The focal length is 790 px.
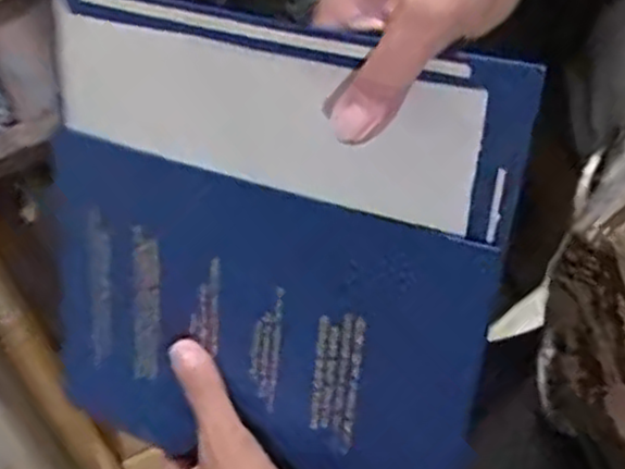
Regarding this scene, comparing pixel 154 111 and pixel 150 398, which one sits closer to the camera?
pixel 150 398

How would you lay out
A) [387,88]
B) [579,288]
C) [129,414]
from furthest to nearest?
[129,414] → [579,288] → [387,88]

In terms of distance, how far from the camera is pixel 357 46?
0.37m

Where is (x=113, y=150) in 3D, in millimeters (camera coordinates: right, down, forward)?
(-117, -49, 461)

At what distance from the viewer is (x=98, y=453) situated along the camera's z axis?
41.17 inches

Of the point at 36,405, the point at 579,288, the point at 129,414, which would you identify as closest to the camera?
the point at 579,288

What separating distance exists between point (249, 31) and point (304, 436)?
0.24m

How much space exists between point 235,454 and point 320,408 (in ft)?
0.18

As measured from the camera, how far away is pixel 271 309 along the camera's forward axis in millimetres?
458

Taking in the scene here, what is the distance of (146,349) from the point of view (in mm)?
511

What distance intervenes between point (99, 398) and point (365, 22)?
32.7 centimetres

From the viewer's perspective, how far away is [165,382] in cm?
51.3

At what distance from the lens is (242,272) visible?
454mm

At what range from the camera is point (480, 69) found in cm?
35.4

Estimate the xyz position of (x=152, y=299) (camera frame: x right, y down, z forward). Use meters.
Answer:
(-0.101, 0.041, 0.499)

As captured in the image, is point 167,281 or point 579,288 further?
point 167,281

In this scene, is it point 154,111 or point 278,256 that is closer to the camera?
point 278,256

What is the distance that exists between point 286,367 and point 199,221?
100mm

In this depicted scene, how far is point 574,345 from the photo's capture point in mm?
458

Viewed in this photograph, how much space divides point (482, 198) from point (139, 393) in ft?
0.90

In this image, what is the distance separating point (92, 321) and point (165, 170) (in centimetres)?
14.2

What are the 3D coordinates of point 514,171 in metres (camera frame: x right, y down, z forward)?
(0.092, -0.029, 0.367)

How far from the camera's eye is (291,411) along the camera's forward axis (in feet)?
1.56
